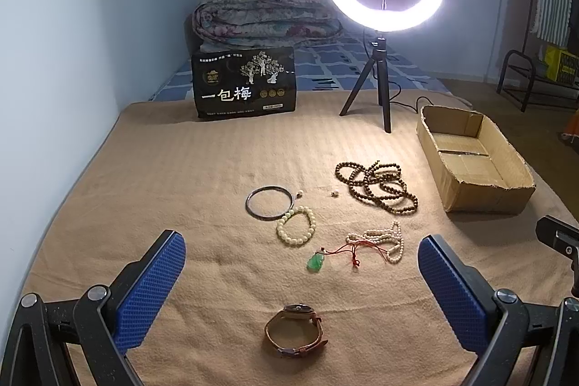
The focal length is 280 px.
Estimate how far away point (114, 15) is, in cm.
55.0
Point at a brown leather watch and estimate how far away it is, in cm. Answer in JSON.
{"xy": [292, 312], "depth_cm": 25.7}
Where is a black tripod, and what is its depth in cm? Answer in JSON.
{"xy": [378, 57], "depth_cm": 56.4}
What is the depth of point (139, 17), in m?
0.694
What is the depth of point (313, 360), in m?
0.223
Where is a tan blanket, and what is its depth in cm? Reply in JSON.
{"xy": [165, 170], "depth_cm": 47.2}
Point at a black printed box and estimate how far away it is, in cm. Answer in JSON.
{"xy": [234, 84], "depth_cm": 60.3}
